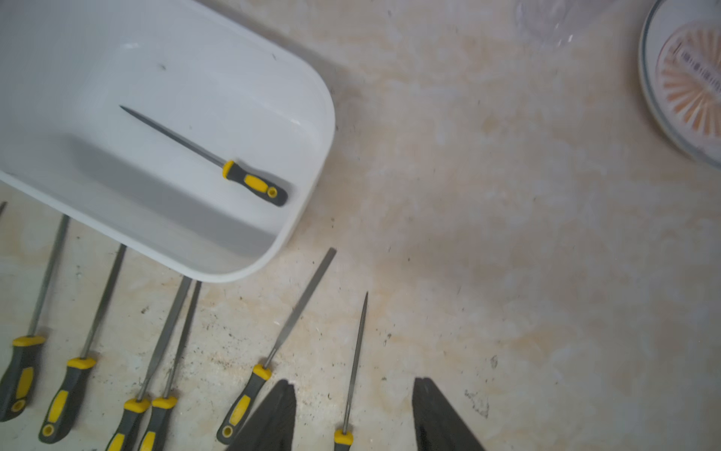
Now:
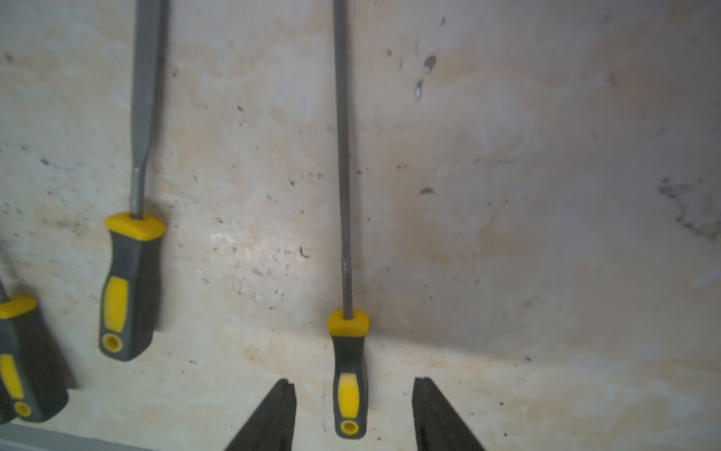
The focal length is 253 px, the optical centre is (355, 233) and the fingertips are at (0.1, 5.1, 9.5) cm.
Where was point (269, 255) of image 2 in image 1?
[313, 395]
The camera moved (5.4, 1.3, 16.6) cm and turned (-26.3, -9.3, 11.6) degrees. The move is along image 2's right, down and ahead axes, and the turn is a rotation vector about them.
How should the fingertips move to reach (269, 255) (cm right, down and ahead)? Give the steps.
Same point in image 1: (313, 395)
Lens distortion: small
Without the rotation = (313, 395) rotated by (26.3, 9.3, -11.6) degrees = (375, 261)
Parallax in x = 375 - 269 = 106 px
Pixels from centre = 375 - 355 = 20 px
Depth = (focal length · move right - pixels from centre · move ahead) / parallax = (253 · 5.4 - 20 · 16.6) / 106 = (1366.2 - 332) / 106 = 1034.2 / 106 = 9.8 cm
Right of the camera = (x - centre x) · depth / focal length = (269 - 355) · 9.8 / 253 = -3.3 cm
Down from the camera = (y - centre y) · depth / focal length = (255 - 233) · 9.8 / 253 = 0.9 cm
From the fingertips = (right, down, depth) - fingertips = (-3.3, 0.9, 9.8) - (0.1, 5.1, 9.5) = (-3.4, -4.2, 0.3) cm
Between the fingers? no
